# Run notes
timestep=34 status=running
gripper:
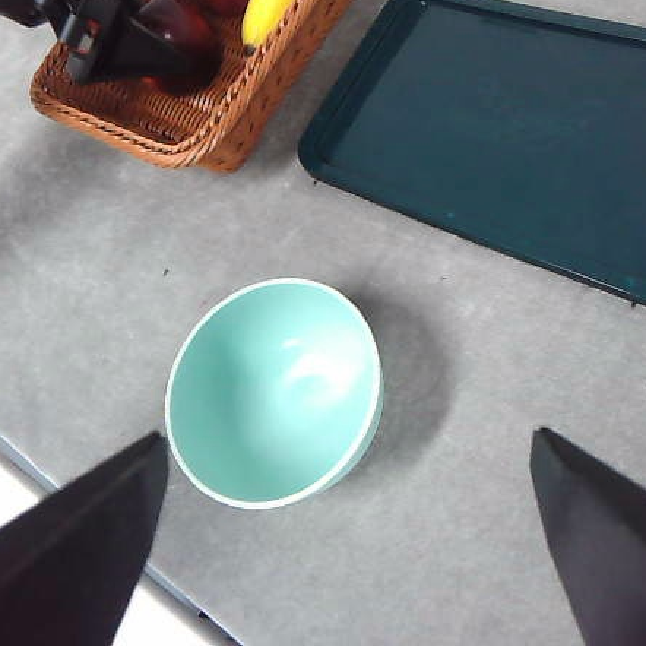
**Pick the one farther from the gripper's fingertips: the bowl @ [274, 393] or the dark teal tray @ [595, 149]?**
the dark teal tray

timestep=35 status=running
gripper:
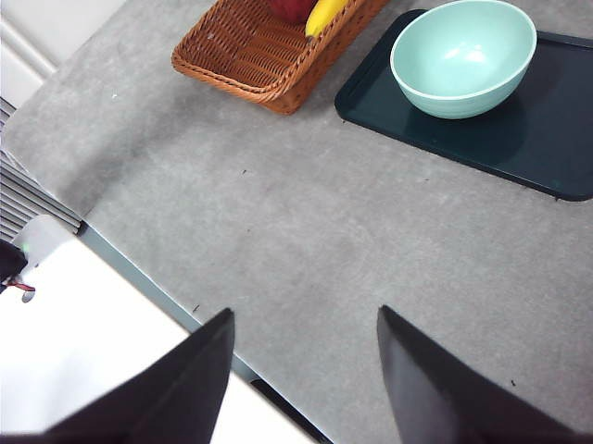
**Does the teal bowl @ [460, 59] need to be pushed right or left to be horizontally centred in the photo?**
left

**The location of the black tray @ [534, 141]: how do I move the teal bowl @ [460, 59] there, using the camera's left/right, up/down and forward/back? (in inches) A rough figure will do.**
right: 2in; down: 4in; back: 2in

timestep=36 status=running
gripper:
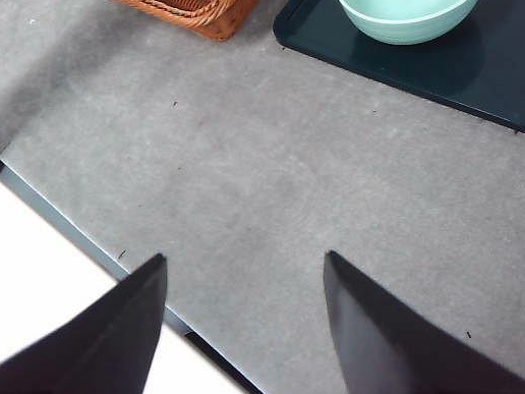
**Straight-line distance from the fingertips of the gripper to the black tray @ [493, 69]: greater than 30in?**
no

